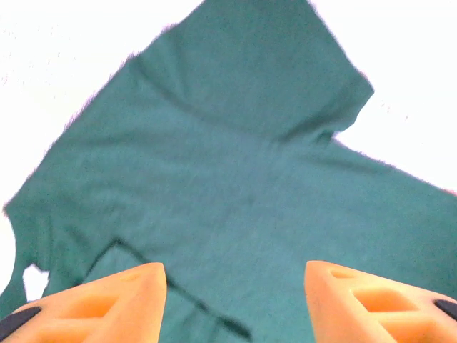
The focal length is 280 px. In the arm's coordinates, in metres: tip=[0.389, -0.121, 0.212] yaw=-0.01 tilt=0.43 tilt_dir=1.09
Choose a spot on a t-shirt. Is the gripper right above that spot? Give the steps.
T-shirt: at (235, 164)
Spot straight below the gripper: (195, 192)
Offset right in the picture ≈ 0.043 m
Offset up in the picture ≈ 0.028 m
Picture right, in the arm's axes = (cos(yaw), sin(yaw)) = (cos(-0.01), sin(-0.01)) = (1.000, -0.010)
Picture up, in the arm's axes = (-sin(yaw), cos(yaw)) = (0.010, 1.000)
Move = offset right · picture right + offset up · picture up = 0.043 · (1.000, -0.010) + 0.028 · (0.010, 1.000) = (0.043, 0.028) m
New position = tip + move = (0.389, -0.121) + (0.043, 0.028) = (0.432, -0.093) m
Length of the move = √(0.043² + 0.028²) = 0.051 m
Lined up (within 0.02 m)? 0.051 ≥ 0.02, so no
